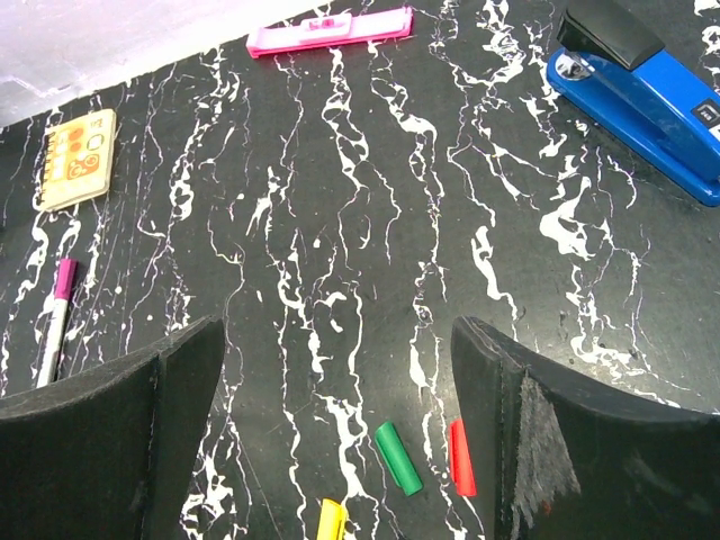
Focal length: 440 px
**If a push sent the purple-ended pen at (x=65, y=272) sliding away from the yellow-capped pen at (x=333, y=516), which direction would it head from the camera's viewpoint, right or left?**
left

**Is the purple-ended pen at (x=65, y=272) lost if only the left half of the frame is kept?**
no

